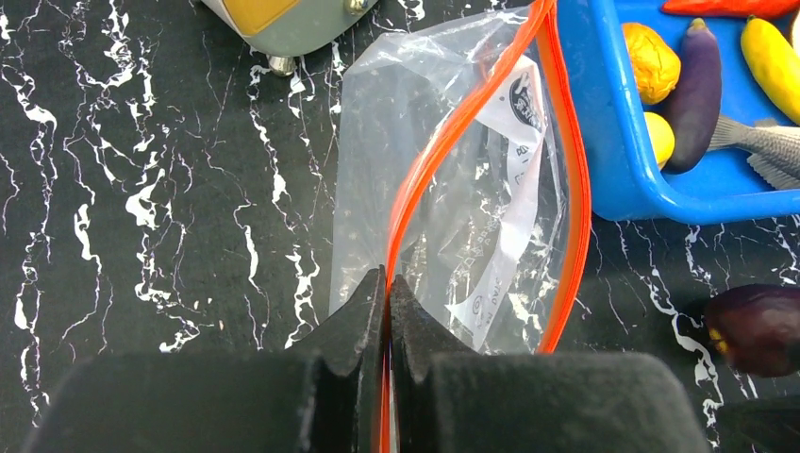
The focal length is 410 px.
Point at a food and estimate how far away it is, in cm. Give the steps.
Pixel: (654, 58)
Endpoints: (646, 26), (664, 97)
Size in the image = sqrt((664 - 646)^2 + (97 - 26)^2) = 73 px
True size: about 6.8 cm
Depth = focal length * true size / size in the image = 410 * 6.8 / 73 = 38.2 cm
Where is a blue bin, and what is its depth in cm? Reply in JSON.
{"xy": [724, 202], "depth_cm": 27.2}
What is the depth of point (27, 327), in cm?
34.0
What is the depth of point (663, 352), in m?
0.37
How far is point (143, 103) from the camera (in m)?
0.39
